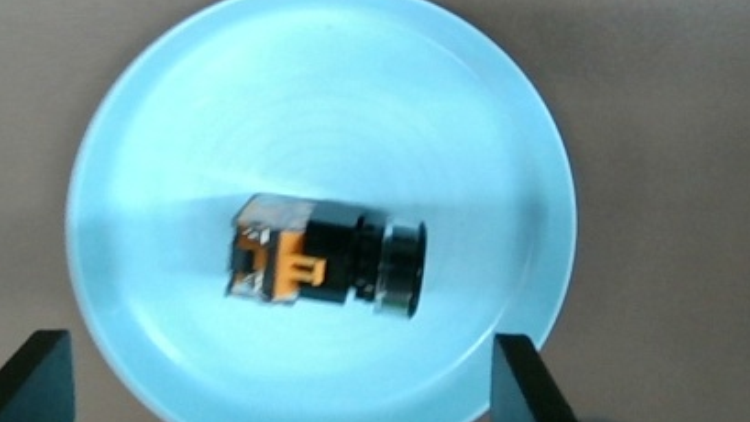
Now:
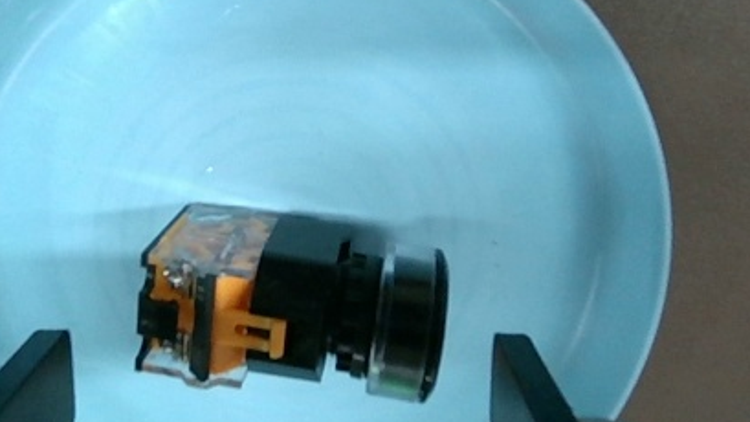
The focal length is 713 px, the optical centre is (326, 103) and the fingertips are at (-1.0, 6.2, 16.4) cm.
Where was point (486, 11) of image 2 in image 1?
[456, 69]
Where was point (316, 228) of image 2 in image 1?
[341, 208]
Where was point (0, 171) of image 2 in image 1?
[135, 169]
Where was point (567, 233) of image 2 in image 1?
[510, 216]
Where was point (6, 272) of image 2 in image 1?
[136, 235]
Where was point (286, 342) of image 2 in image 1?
[324, 274]
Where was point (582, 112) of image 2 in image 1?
[519, 138]
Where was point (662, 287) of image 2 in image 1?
[572, 254]
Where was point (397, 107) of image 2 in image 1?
[396, 130]
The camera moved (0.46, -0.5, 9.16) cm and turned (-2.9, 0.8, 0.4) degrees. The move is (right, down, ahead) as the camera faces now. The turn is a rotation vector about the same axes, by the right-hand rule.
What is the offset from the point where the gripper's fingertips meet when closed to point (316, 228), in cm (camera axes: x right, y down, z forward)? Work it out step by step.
In image 1: (341, 208)
Lens distortion: small
Corrected for the turn = (341, 208) rotated by (2.9, -0.8, -0.4) degrees = (332, 171)
Parallax in y = 171 - 228 = -57 px
Pixels from centre = 171 - 103 = 68 px
Depth = (focal length · move down - pixels from centre · move ahead) / parallax = (713 · (-0.5) - 68 · 9.16) / (-57) = (-356.5 - 622.88) / (-57) = -979.38 / (-57) = 17.2 cm
Right of the camera = (x - centre x) · depth / focal length = (316 - 326) · 17.2 / 713 = -0.2 cm
Down from the camera = (y - centre y) · depth / focal length = (228 - 103) · 17.2 / 713 = 3.0 cm
Offset = (right, down, depth) - fingertips = (-0.2, 3.0, 17.2) - (-1.0, 6.2, 16.4) = (0.8, -3.2, 0.8) cm
Would the fingertips close on that exact spot? no
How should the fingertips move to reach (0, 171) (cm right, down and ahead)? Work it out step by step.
In image 1: (135, 169)
Lens distortion: small
Corrected for the turn = (135, 169) rotated by (2.9, -0.8, -0.4) degrees = (125, 134)
Parallax in x = 125 - 0 = 125 px
Pixels from centre = 125 - 326 = -201 px
Depth = (focal length · move right - pixels from centre · move ahead) / parallax = (713 · 0.46 - (-201) · 9.16) / 125 = (327.98 - (-1841.16)) / 125 = 2169.14 / 125 = 17.4 cm
Right of the camera = (x - centre x) · depth / focal length = (0 - 326) · 17.4 / 713 = -8.0 cm
Down from the camera = (y - centre y) · depth / focal length = (171 - 103) · 17.4 / 713 = 1.7 cm
Offset = (right, down, depth) - fingertips = (-8.0, 1.7, 17.4) - (-1.0, 6.2, 16.4) = (-7.0, -4.5, 1.0) cm
Would the fingertips close on that exact spot? no
